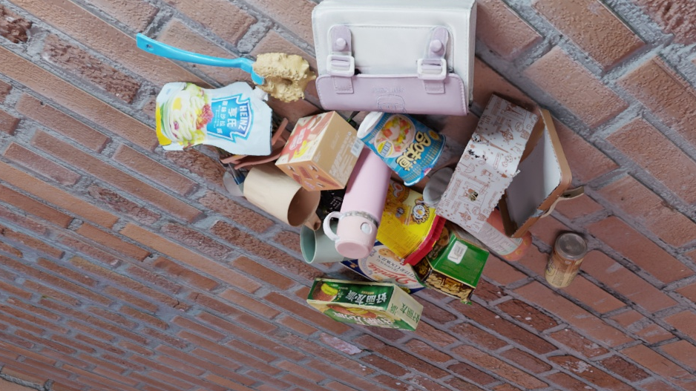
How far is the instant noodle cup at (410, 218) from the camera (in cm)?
119.7
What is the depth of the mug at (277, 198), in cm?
117.0
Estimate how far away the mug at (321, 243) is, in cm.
129.1
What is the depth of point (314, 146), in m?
1.026
